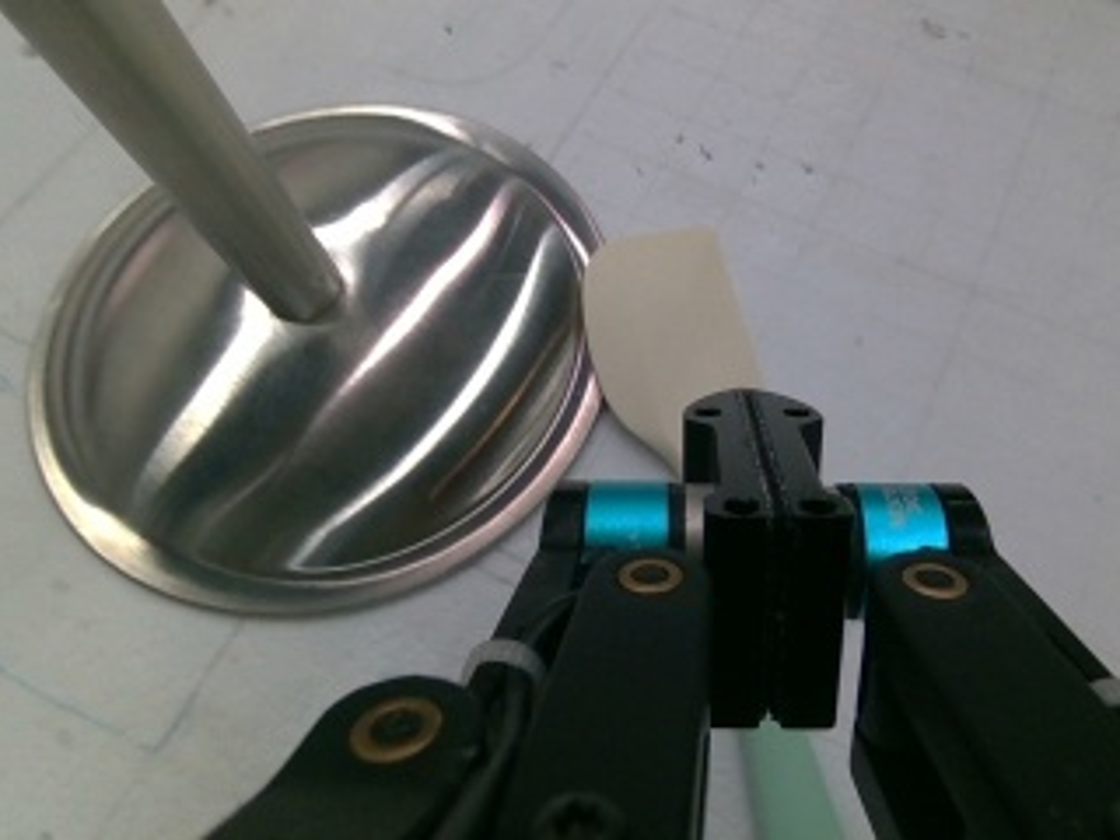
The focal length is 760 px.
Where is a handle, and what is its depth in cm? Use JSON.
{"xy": [113, 43], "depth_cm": 11.1}
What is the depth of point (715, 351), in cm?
20.0
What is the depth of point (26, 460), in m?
0.184
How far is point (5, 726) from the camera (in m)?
0.162
